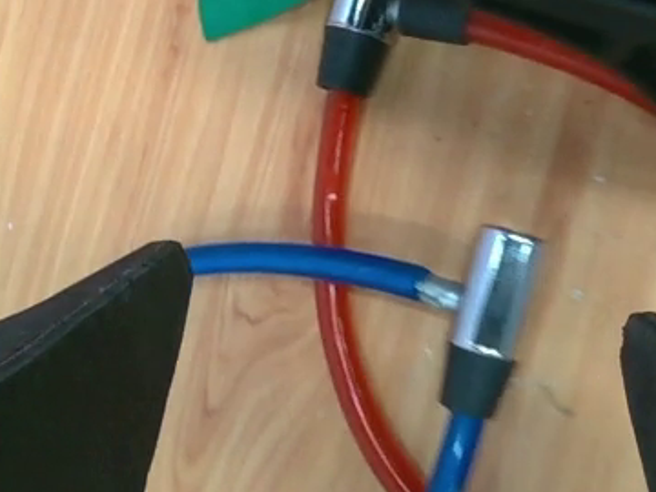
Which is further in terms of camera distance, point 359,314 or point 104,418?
point 359,314

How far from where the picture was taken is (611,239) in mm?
257

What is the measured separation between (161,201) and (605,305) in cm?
18.4

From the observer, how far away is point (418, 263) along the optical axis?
0.935 ft

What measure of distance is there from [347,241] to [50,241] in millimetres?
143

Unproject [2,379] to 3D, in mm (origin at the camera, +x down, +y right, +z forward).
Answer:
(16, -39, 98)

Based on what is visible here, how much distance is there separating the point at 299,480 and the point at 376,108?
0.143 m

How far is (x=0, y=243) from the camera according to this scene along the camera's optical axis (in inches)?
14.60

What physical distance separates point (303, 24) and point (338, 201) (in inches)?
2.89

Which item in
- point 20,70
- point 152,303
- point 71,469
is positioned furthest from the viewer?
point 20,70

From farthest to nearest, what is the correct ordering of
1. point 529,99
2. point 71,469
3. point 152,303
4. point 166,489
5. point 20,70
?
point 20,70 > point 166,489 > point 529,99 > point 152,303 > point 71,469

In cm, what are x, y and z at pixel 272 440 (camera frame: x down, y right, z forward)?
(7.4, -2.1, 30.7)

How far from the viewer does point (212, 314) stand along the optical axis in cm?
32.1

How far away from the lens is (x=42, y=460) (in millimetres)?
107

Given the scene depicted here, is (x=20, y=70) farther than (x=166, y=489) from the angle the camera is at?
Yes

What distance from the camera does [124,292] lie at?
140 mm

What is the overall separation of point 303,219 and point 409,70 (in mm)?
70

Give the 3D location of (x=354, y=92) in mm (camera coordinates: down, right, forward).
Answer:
(-56, 10, 287)

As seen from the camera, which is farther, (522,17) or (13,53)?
(13,53)

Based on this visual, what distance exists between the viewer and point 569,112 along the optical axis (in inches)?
10.42

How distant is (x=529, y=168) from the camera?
0.270 meters

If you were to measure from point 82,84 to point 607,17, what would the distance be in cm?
26.4

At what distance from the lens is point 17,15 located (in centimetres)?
37.5
